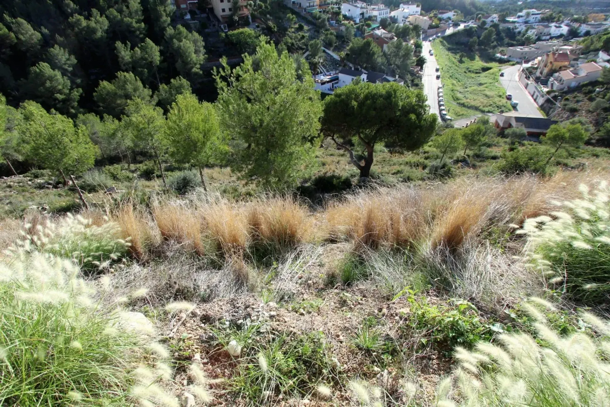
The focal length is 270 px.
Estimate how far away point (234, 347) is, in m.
1.876
